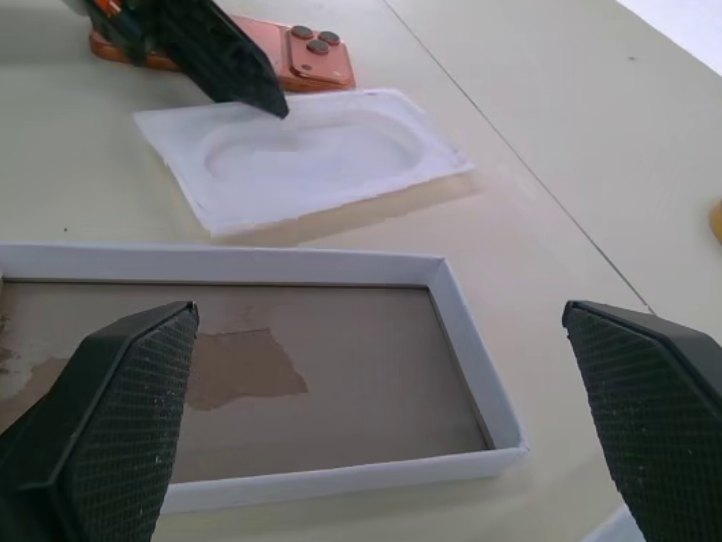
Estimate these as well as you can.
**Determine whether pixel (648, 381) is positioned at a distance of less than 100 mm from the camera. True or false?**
true

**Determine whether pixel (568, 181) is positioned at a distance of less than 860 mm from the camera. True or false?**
true

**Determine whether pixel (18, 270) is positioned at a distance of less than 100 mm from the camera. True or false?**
false

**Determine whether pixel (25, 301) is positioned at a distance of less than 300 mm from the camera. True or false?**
true

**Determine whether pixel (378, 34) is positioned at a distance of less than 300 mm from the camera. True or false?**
false

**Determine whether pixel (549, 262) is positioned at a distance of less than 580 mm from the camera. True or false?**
true

